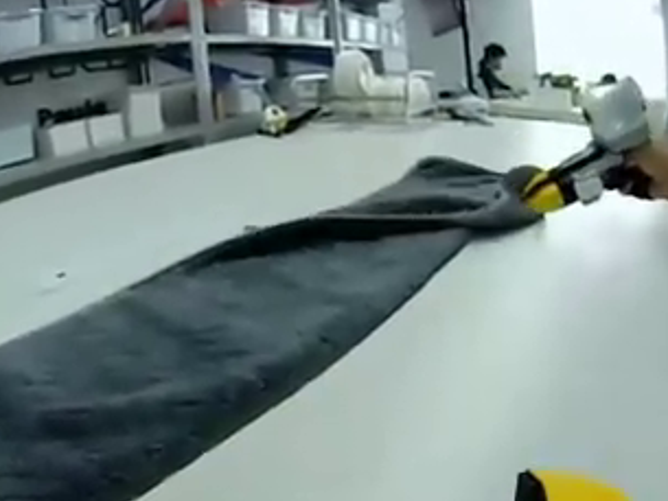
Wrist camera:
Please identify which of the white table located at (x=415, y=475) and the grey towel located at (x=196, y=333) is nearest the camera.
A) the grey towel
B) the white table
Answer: B
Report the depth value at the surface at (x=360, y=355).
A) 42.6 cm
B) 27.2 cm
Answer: B
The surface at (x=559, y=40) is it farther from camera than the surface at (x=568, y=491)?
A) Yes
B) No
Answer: A
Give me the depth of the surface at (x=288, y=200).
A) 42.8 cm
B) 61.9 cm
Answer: B
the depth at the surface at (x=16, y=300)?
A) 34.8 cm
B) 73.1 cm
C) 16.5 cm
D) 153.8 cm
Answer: A
